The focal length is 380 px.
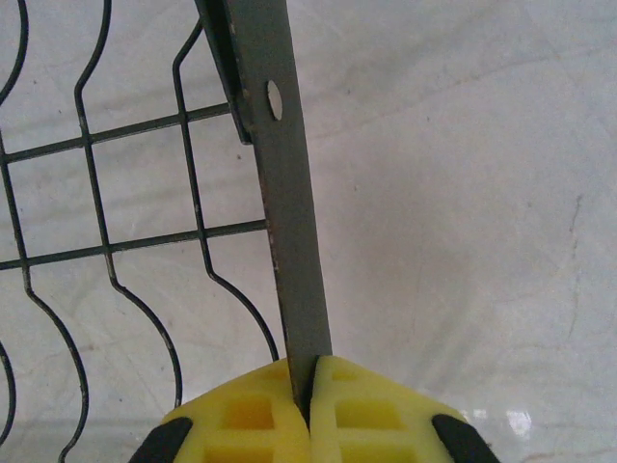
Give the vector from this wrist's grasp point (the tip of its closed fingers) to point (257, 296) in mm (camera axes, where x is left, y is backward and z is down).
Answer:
(19, -49, -11)

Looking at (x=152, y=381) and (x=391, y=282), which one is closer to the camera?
(x=391, y=282)

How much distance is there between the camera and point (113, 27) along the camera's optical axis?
14.2 centimetres

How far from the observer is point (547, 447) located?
12.5 centimetres

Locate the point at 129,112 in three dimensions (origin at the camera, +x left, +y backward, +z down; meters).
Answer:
(0.067, -0.145, -0.046)

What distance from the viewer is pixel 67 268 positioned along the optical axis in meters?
0.159

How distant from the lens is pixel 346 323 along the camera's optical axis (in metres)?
0.135

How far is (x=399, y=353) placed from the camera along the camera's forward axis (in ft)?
0.433

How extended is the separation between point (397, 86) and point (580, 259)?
79 millimetres

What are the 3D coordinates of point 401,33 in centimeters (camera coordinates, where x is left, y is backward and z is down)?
(-3.1, -12.1, -6.4)

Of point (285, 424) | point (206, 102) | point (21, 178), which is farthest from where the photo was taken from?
point (21, 178)

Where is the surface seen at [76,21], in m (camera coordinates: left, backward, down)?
(0.088, -0.145, -0.082)

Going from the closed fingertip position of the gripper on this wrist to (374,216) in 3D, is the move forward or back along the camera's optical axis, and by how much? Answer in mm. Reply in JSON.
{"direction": "forward", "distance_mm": 36}

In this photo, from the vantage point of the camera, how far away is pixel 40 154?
6.13 inches

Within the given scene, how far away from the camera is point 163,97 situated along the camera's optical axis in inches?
5.55

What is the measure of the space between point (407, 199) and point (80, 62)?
0.445 feet

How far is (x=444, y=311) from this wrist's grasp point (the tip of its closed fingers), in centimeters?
5.8

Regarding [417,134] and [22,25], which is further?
[22,25]

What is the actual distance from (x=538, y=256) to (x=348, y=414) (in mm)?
87

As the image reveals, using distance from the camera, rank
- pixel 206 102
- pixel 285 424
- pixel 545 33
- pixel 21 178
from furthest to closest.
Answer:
pixel 21 178
pixel 206 102
pixel 545 33
pixel 285 424

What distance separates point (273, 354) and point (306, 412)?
0.079 meters

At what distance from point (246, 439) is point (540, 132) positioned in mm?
118

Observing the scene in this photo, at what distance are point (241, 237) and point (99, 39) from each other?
0.309ft

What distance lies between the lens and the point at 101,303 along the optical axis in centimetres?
15.7

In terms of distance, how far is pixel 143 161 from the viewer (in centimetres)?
14.6

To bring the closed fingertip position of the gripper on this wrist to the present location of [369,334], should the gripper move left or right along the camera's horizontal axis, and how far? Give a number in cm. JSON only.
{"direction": "right", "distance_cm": 2.2}
